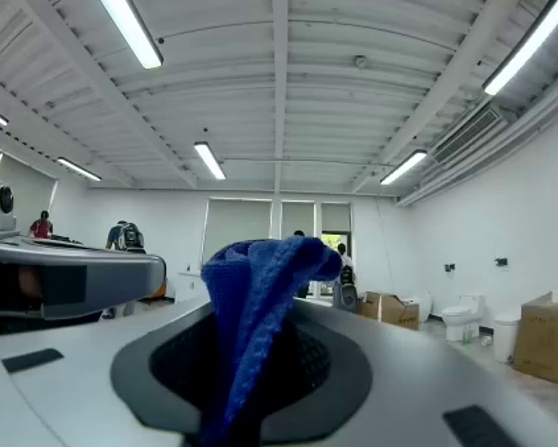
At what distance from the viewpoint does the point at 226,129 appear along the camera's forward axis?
2.57m

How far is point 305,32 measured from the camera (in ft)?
4.16

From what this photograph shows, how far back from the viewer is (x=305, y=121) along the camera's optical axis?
2.46 m

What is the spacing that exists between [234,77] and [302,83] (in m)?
0.73

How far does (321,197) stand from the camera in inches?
185.30

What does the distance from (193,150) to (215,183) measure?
1311 mm

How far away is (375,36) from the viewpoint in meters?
1.25

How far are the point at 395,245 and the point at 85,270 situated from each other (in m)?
5.13

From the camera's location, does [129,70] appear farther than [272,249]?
Yes

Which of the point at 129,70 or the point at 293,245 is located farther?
the point at 129,70

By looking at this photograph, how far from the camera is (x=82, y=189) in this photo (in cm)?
381.6

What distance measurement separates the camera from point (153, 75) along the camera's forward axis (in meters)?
1.52

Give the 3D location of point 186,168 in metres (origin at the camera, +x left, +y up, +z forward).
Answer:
(1.808, 1.077, 3.567)

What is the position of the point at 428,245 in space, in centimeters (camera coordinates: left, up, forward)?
(-314.0, -52.8, 386.8)

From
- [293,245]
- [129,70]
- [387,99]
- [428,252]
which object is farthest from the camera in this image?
[428,252]

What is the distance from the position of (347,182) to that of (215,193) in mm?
3030

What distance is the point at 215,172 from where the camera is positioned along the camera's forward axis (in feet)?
10.28

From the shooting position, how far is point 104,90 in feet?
4.54

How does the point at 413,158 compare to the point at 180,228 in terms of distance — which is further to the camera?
the point at 180,228

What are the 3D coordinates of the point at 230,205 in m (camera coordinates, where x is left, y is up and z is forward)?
(1.139, 0.421, 4.579)

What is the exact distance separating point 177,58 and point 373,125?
2.54m

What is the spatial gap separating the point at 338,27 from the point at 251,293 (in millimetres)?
2036

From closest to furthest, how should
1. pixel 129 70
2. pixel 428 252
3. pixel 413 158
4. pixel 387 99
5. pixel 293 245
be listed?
pixel 293 245 → pixel 129 70 → pixel 387 99 → pixel 413 158 → pixel 428 252
